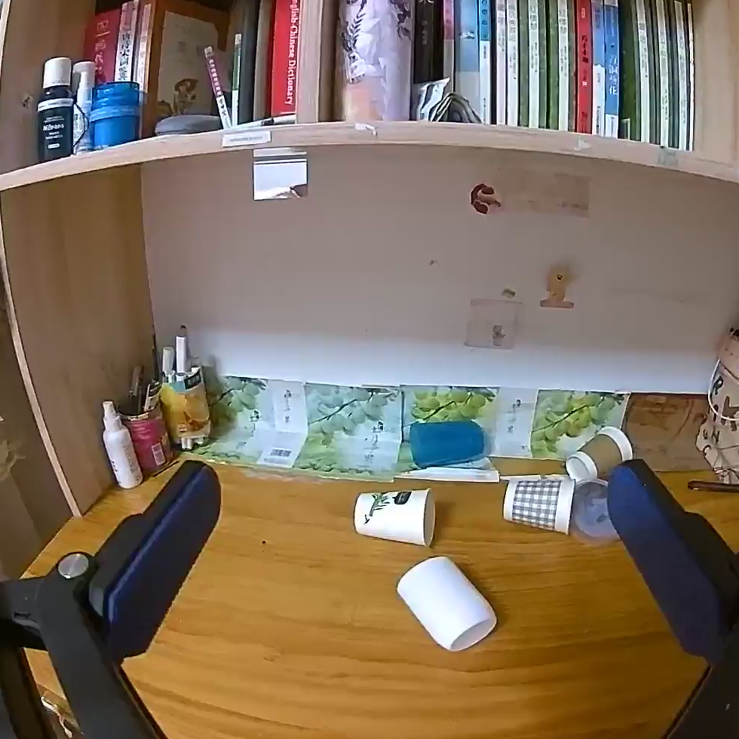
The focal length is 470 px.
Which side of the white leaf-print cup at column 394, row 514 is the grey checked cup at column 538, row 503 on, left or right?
right
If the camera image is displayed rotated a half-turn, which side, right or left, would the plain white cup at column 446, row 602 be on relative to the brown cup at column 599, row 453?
right
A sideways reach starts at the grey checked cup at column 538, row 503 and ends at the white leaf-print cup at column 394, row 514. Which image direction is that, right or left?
left
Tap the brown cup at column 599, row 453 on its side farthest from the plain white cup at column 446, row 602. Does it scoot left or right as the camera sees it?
left
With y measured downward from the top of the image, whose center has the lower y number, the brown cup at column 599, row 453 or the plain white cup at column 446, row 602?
the brown cup
